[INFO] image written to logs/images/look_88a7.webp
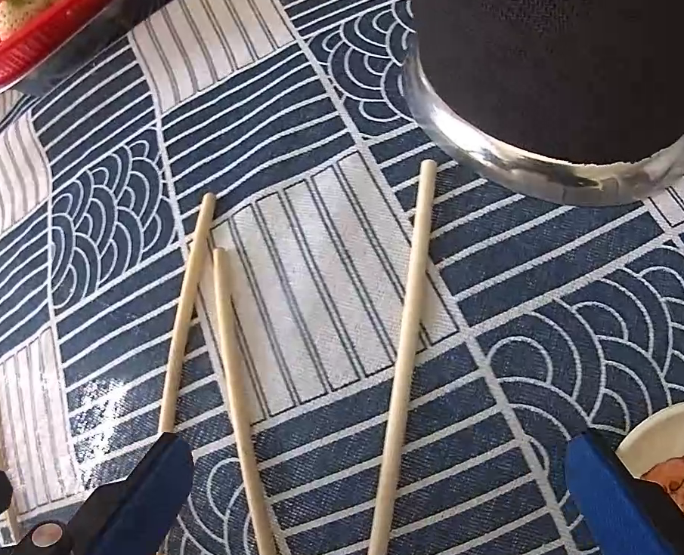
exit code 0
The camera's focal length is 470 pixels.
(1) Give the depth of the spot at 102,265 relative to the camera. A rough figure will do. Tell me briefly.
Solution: Approximately 0.18 m.
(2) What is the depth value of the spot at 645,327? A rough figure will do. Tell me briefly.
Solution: Looks like 0.11 m.
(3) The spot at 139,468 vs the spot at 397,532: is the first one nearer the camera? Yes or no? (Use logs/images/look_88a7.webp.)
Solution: Yes
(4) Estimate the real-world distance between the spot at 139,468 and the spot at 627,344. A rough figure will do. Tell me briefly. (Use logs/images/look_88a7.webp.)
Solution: It's about 0.13 m.
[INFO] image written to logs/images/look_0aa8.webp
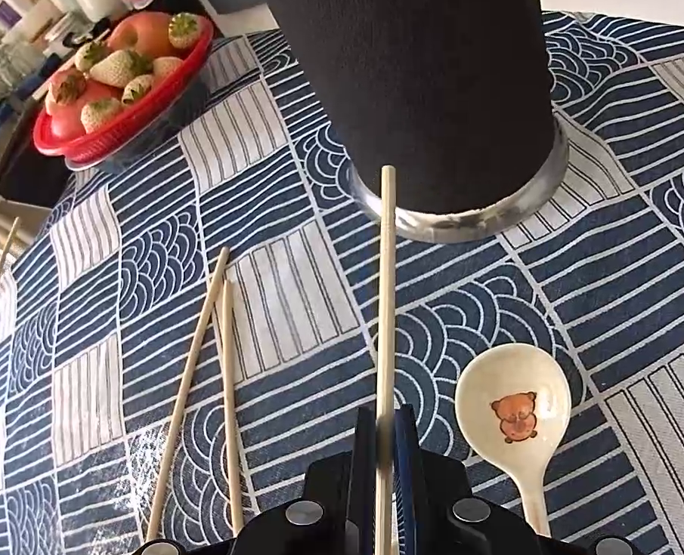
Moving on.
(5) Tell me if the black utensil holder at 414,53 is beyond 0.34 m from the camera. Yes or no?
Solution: No
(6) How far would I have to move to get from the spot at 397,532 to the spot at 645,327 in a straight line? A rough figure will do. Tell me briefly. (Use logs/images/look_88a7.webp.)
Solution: Somewhere around 0.09 m.
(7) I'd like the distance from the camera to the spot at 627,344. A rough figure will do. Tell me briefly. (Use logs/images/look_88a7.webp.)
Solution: Roughly 0.11 m.
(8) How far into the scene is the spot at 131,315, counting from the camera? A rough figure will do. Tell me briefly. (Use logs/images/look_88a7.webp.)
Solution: Around 0.16 m.
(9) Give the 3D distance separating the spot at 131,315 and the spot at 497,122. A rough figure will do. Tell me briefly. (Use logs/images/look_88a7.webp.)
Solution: It comes to 0.14 m.
